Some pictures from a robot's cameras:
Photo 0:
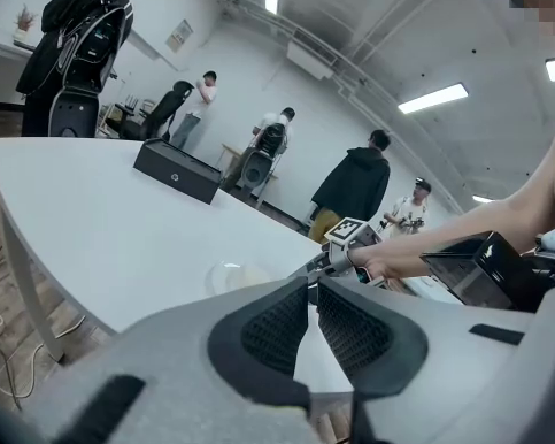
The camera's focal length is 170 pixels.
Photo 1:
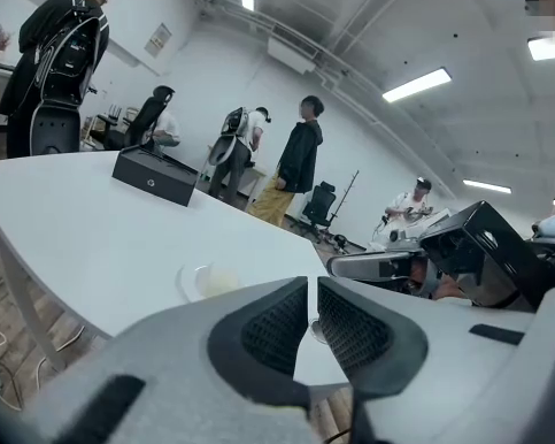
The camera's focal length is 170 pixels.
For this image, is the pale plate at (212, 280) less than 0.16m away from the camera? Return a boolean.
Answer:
false
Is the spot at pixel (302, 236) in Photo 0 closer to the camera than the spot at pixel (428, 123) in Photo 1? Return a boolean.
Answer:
true
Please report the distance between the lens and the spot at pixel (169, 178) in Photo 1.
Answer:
0.46m
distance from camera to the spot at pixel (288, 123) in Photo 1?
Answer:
3.17m
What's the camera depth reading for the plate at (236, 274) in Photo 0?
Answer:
0.34m
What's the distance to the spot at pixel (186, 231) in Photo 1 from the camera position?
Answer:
0.42m
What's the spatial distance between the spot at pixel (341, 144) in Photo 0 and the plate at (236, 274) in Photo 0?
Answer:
3.69m
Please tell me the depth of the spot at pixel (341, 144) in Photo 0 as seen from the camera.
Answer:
3.26m
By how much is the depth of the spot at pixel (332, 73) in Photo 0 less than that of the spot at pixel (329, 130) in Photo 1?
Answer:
0.94m
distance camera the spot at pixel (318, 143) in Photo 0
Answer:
3.27m
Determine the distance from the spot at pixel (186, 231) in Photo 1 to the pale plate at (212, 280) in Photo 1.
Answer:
0.16m
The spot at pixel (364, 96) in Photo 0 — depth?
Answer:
2.73m
